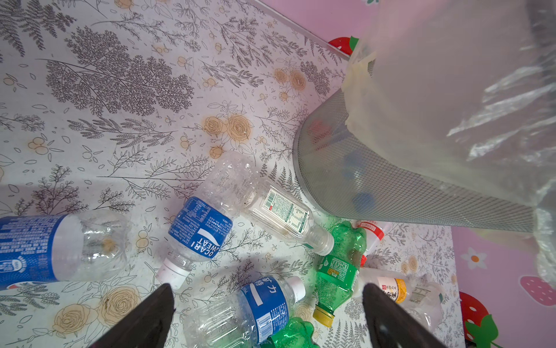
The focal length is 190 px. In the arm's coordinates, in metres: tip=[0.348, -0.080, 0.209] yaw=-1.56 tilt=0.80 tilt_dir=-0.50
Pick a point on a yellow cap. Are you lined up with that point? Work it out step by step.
Yellow cap: at (325, 318)
Where the gripper would land if lowered straight down: (209, 257)
Gap right in the picture ≈ 0.185 m
Gap up in the picture ≈ -0.100 m
Picture right, in the arm's axes = (cos(yaw), sin(yaw)) = (cos(-1.56), sin(-1.56)) = (0.011, -1.000)
Picture up, in the arm's axes = (-sin(yaw), cos(yaw)) = (1.000, 0.011)
Move = gap right * picture right + gap up * picture up = 0.185 * (0.011, -1.000) + (-0.100) * (1.000, 0.011) = (-0.098, -0.186) m
New position = tip + move = (0.348, -0.080) + (-0.098, -0.186) = (0.250, -0.266) m
Distance to move = sqrt((-0.098)^2 + (-0.186)^2) = 0.210 m
Lined up (within 0.02 m)? 0.210 >= 0.02, so no
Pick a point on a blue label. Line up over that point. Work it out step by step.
Blue label: at (201, 227)
Where the gripper would land if lowered straight down: (209, 257)
Gap right in the picture ≈ -0.013 m
Gap up in the picture ≈ 0.030 m
Picture right, in the arm's axes = (cos(yaw), sin(yaw)) = (cos(-1.56), sin(-1.56)) = (0.011, -1.000)
Picture up, in the arm's axes = (-sin(yaw), cos(yaw)) = (1.000, 0.011)
Move = gap right * picture right + gap up * picture up = -0.013 * (0.011, -1.000) + 0.030 * (1.000, 0.011) = (0.030, 0.013) m
New position = tip + move = (0.348, -0.080) + (0.030, 0.013) = (0.378, -0.067) m
Distance to move = sqrt(0.030^2 + 0.013^2) = 0.033 m
Lined up already (within 0.02 m)? 0.033 >= 0.02, so no
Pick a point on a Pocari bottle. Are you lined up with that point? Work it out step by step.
Pocari bottle: at (53, 248)
Where the gripper would land if lowered straight down: (209, 257)
Gap right in the picture ≈ -0.129 m
Gap up in the picture ≈ 0.015 m
Picture right, in the arm's axes = (cos(yaw), sin(yaw)) = (cos(-1.56), sin(-1.56)) = (0.011, -1.000)
Picture up, in the arm's axes = (-sin(yaw), cos(yaw)) = (1.000, 0.011)
Move = gap right * picture right + gap up * picture up = -0.129 * (0.011, -1.000) + 0.015 * (1.000, 0.011) = (0.014, 0.129) m
New position = tip + move = (0.348, -0.080) + (0.014, 0.129) = (0.362, 0.049) m
Distance to move = sqrt(0.014^2 + 0.129^2) = 0.130 m
Lined up (within 0.02 m)? 0.130 >= 0.02, so no
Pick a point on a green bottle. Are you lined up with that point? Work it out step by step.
Green bottle: at (338, 267)
Where the gripper would land if lowered straight down: (209, 257)
Gap right in the picture ≈ 0.208 m
Gap up in the picture ≈ -0.030 m
Picture right, in the arm's axes = (cos(yaw), sin(yaw)) = (cos(-1.56), sin(-1.56)) = (0.011, -1.000)
Picture up, in the arm's axes = (-sin(yaw), cos(yaw)) = (1.000, 0.011)
Move = gap right * picture right + gap up * picture up = 0.208 * (0.011, -1.000) + (-0.030) * (1.000, 0.011) = (-0.028, -0.208) m
New position = tip + move = (0.348, -0.080) + (-0.028, -0.208) = (0.320, -0.288) m
Distance to move = sqrt((-0.028)^2 + (-0.208)^2) = 0.210 m
Lined up (within 0.02 m)? 0.210 >= 0.02, so no
